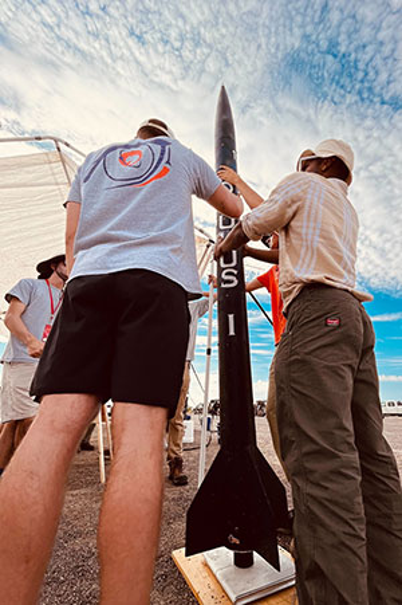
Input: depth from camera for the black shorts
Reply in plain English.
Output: It's 124 centimeters away.
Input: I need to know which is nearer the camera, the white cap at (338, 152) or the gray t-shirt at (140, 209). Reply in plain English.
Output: the gray t-shirt
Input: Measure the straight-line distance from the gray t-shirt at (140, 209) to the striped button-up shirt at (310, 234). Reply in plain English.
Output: About 75 centimeters.
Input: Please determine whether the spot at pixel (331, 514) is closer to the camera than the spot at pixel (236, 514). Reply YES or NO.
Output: YES
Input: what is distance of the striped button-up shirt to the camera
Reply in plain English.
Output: The camera is 165 centimeters from the striped button-up shirt.
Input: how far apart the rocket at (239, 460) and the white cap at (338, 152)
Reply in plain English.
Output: Just about 164 centimeters.
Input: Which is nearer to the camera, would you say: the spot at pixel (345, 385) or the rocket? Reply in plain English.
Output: The spot at pixel (345, 385), it seems.
